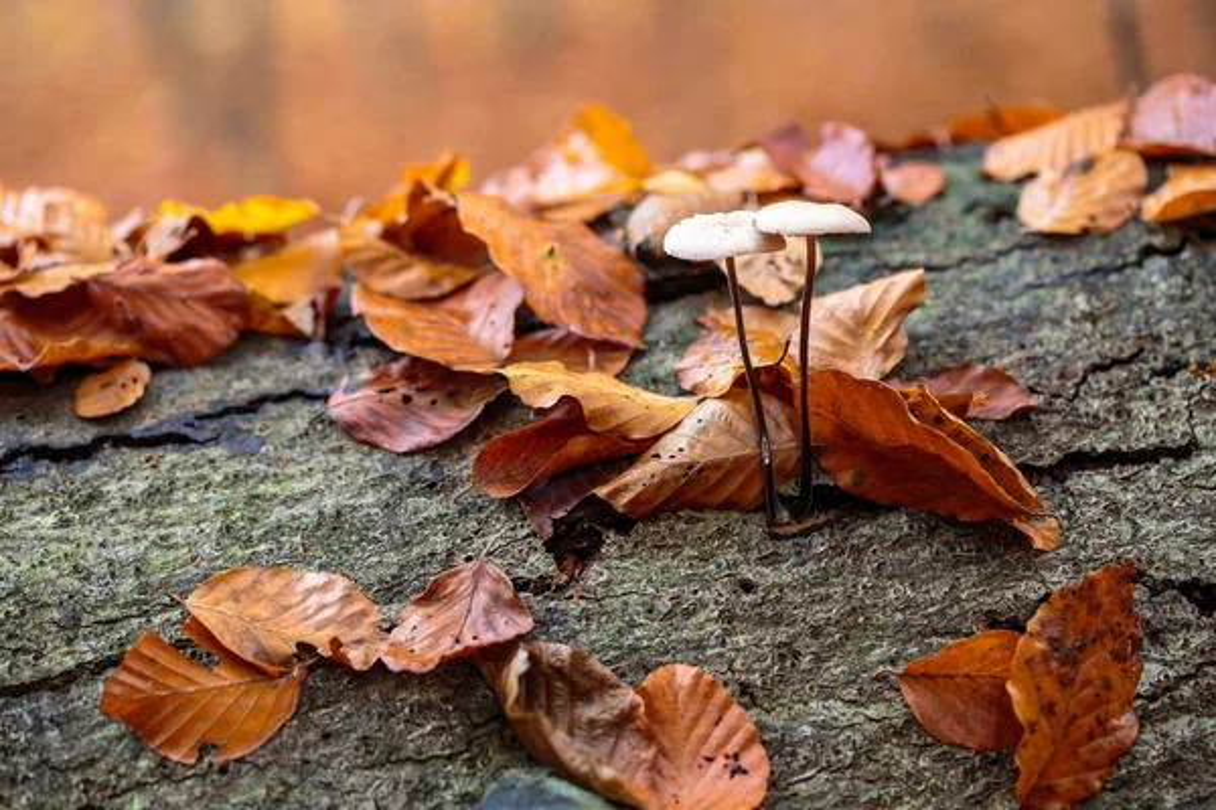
what's the real distance the white mushroom cap seen at (718, 237) to the brown leaf seen at (919, 456)
Roughly is fine. Reply in plain English. Answer: Straight-line distance, the white mushroom cap seen at (718, 237) to the brown leaf seen at (919, 456): 9 cm.
bigger one? the white mushroom cap seen at (718, 237) vs the brown leaf seen at (919, 456)
Use a full sentence. Answer: Judging true size, the larger of the white mushroom cap seen at (718, 237) and the brown leaf seen at (919, 456) is the brown leaf.
For this image, determine the depth of the thin dark stem seen at (754, 399). Roughly is fine. Use a full sentence. Answer: In camera coordinates, the thin dark stem seen at (754, 399) has a depth of 41 cm.
How long is the mushroom stem seen at (803, 395) from one end to the other? Roughly is fine. Use a full sentence. Answer: The length of the mushroom stem seen at (803, 395) is about 8 cm.
wondering how long the thin dark stem seen at (754, 399) is
Roughly is fine. Use a full sentence. Answer: In real life, the thin dark stem seen at (754, 399) is about 7 cm long.
